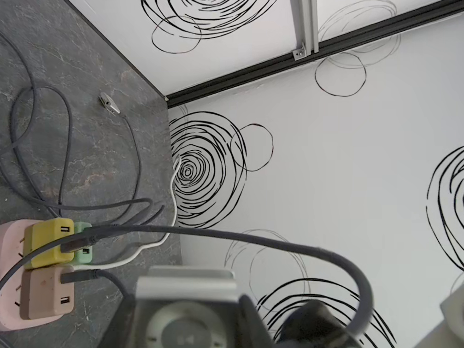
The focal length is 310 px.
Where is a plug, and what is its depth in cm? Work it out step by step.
Pixel: (47, 295)
Endpoints: (20, 296), (74, 288)
Size in pixels = √((74 - 20)² + (296 - 288)²) = 55 px
Physical size ≈ 5.1 cm
Depth = focal length × physical size / size in pixels = 310 × 5.1 / 55 = 28.7 cm
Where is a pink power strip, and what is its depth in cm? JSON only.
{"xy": [4, 245], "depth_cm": 30.5}
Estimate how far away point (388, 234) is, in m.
0.645
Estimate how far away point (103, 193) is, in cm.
51.5
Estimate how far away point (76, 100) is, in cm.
51.1
